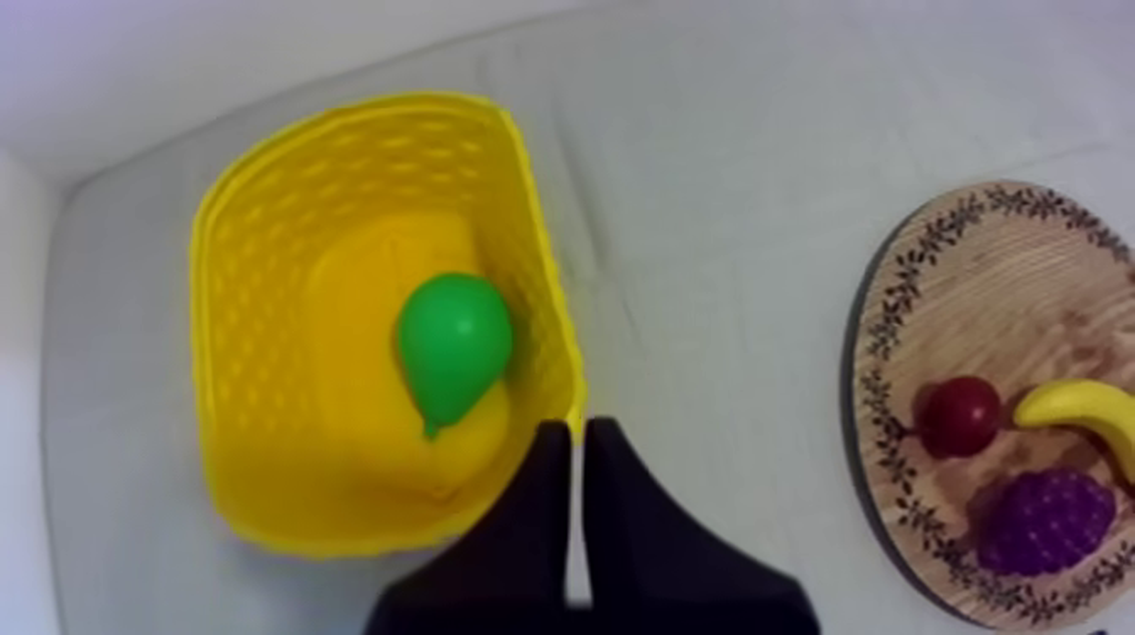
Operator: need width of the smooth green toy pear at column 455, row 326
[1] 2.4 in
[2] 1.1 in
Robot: [1]
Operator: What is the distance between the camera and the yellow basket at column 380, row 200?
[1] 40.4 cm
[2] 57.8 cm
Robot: [1]
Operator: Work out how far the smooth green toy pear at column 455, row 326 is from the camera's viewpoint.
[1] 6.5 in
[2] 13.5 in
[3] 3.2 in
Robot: [2]
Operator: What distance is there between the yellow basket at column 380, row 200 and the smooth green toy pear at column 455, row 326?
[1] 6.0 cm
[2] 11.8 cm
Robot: [2]
